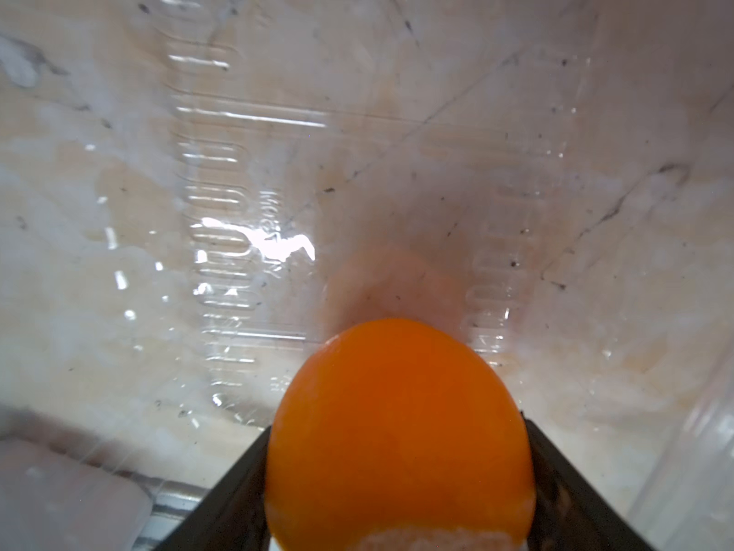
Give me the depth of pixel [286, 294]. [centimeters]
11.7 cm
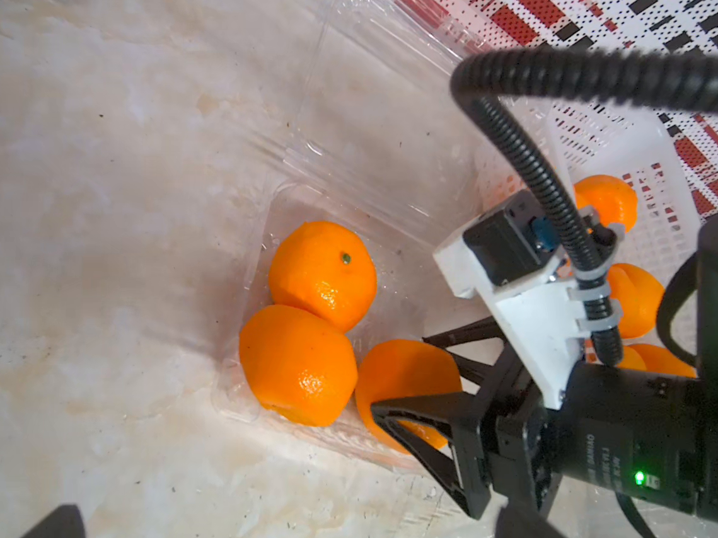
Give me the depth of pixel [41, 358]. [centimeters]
20.1 cm
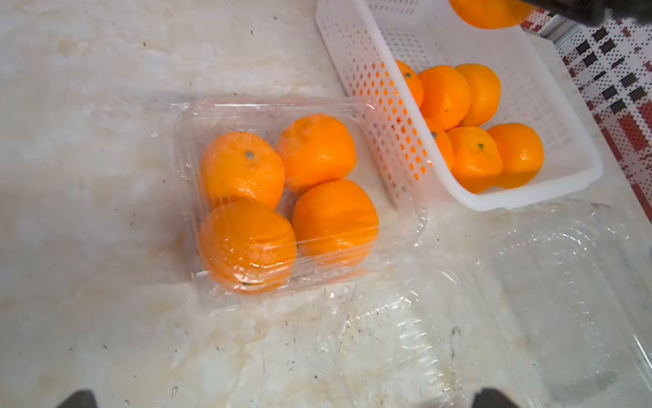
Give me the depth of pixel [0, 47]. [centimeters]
29.3 cm
